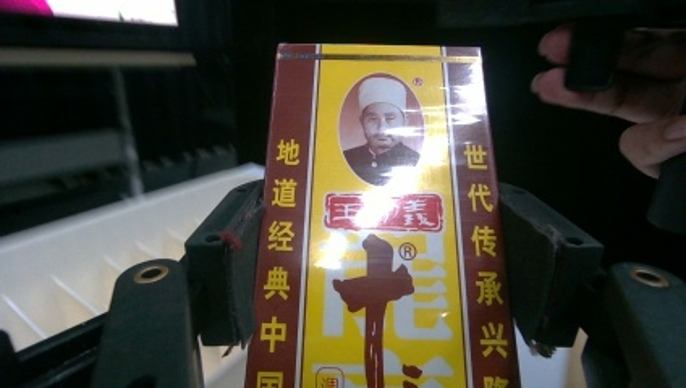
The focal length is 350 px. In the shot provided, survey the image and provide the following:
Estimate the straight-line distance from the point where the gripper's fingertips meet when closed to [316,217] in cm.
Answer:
3.9

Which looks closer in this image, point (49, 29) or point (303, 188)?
point (303, 188)

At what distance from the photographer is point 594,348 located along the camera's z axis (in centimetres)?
5.7

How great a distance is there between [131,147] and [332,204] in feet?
6.063

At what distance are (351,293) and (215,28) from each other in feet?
7.274

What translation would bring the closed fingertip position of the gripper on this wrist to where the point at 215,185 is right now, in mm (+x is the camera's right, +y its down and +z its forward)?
(-128, -16, 213)

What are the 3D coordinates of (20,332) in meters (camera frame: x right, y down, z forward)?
(-0.177, 0.076, 0.192)

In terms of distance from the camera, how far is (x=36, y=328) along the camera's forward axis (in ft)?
0.632

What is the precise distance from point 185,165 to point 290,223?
255.7 cm

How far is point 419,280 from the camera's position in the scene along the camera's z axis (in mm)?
73

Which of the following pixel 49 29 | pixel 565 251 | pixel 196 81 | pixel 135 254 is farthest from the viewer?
pixel 196 81

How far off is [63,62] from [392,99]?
1388 millimetres

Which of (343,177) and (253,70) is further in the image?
(253,70)

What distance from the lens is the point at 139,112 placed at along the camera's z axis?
2.075m

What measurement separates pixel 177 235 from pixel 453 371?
27.9 cm

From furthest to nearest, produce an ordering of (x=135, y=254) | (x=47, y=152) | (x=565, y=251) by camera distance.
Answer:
(x=47, y=152) > (x=135, y=254) > (x=565, y=251)

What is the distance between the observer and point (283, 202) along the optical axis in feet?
0.261

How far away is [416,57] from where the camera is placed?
9.2 centimetres

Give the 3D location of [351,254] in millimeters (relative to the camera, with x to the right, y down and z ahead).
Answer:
(2, 13, 75)

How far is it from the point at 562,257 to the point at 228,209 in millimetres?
62

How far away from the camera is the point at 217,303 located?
0.201 ft

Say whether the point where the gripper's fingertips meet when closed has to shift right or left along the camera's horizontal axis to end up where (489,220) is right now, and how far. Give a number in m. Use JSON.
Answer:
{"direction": "right", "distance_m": 0.023}

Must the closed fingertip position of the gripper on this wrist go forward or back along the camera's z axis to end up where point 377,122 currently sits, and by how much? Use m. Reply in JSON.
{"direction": "back", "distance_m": 0.027}

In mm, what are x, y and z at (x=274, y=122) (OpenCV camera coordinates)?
(-17, -18, 87)

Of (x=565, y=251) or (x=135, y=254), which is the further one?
(x=135, y=254)

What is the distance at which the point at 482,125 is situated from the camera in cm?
8.7

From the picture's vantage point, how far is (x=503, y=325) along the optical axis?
7.2cm
